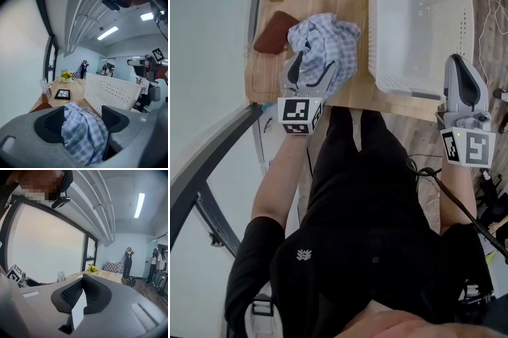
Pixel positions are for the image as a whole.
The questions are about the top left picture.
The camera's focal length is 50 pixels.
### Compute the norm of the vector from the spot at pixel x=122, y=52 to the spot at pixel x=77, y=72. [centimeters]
290.2 centimeters

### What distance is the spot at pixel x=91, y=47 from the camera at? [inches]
109.7 inches

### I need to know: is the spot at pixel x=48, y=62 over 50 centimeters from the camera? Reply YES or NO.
YES

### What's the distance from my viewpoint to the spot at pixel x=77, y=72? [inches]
117.0 inches

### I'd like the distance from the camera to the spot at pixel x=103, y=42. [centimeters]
254.4 centimeters

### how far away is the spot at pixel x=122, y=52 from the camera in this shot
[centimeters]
205.1 centimeters

